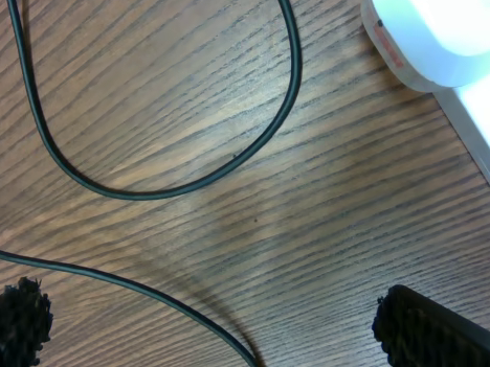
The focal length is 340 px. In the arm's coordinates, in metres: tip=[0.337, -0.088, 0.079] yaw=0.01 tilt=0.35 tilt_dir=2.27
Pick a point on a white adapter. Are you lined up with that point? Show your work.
White adapter: at (481, 59)
Where the gripper would land: (259, 216)
Gap right in the picture ~ 0.069 m
Gap up in the picture ~ 0.068 m
Picture right, in the arm's axes = (cos(yaw), sin(yaw)) = (cos(0.01), sin(0.01)) = (1.000, 0.010)
Picture up, in the arm's axes = (-sin(yaw), cos(yaw)) = (-0.010, 1.000)
Move = gap right * picture right + gap up * picture up = 0.069 * (1.000, 0.010) + 0.068 * (-0.010, 1.000) = (0.068, 0.069) m
Goal = tip + move = (0.337, -0.088) + (0.068, 0.069) = (0.405, -0.019) m
Distance to move = sqrt(0.068**2 + 0.069**2) = 0.097 m
Lined up (within 0.02 m)? 0.097 >= 0.02, so no
